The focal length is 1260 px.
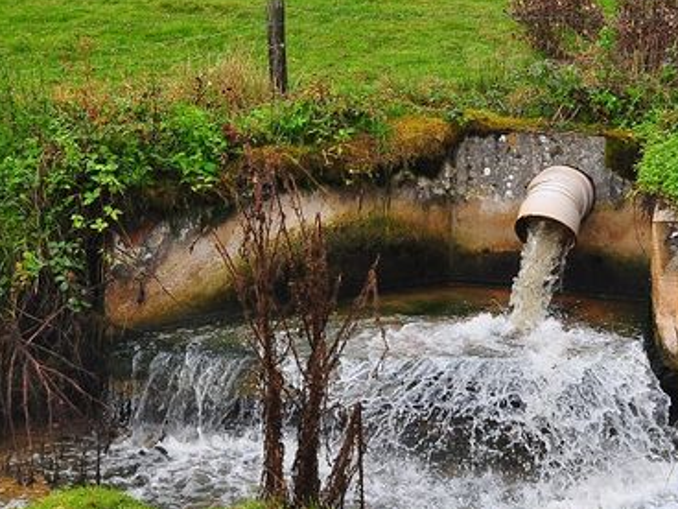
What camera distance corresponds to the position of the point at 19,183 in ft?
26.7

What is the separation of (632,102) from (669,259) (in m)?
1.87

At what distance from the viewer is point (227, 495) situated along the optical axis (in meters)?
7.41

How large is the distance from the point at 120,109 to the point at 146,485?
9.52 ft

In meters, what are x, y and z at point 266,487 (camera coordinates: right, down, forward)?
(-0.34, 1.08, 5.87)

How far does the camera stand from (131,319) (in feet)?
29.4

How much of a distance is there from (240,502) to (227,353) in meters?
2.17

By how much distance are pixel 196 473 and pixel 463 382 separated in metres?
1.85

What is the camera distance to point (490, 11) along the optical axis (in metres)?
14.5

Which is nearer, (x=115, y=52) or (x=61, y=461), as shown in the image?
(x=61, y=461)

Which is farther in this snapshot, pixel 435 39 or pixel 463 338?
pixel 435 39

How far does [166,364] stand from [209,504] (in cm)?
152

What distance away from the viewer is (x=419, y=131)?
33.5ft

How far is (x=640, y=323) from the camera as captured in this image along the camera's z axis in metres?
9.67

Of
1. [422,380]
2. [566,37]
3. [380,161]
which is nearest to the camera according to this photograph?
[422,380]

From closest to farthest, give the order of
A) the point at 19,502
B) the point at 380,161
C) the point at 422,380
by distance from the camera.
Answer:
the point at 19,502 → the point at 422,380 → the point at 380,161

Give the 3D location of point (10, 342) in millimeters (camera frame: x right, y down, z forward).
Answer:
(-1981, 531, 7485)

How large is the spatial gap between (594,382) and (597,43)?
3.94 m

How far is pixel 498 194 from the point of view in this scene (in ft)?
34.1

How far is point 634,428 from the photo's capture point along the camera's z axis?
326 inches

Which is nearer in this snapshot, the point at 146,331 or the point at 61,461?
the point at 61,461

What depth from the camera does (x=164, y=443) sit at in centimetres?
831

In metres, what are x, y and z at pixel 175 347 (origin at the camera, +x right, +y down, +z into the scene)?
(-1.14, 0.65, 8.81)
